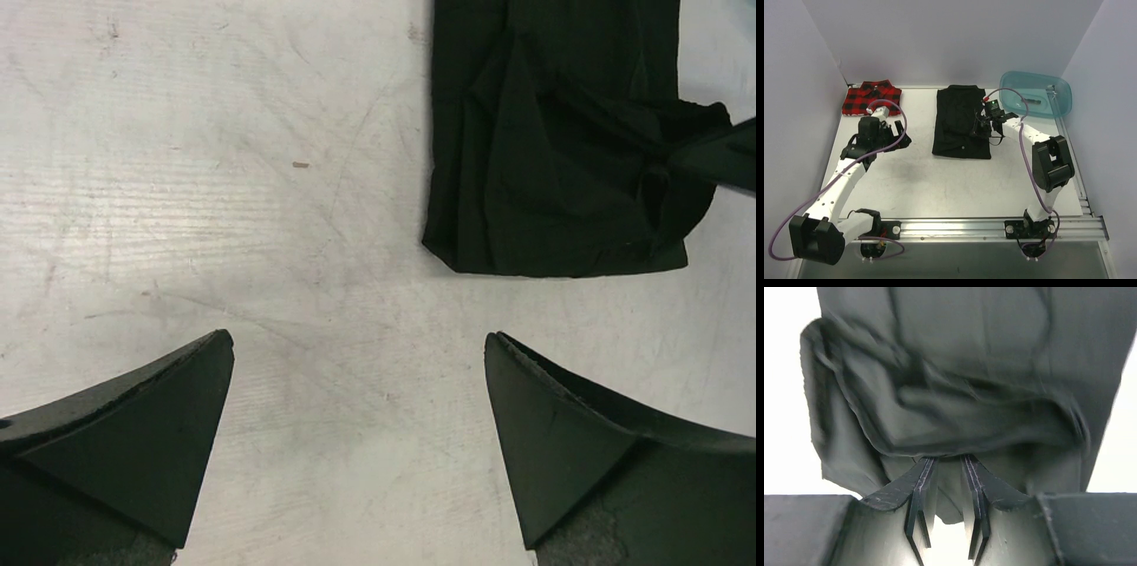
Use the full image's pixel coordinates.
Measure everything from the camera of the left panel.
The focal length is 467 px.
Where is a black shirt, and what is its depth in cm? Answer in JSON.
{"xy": [555, 142], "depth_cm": 31.5}
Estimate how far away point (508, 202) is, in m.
0.298
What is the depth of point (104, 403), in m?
0.086
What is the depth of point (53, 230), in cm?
24.9
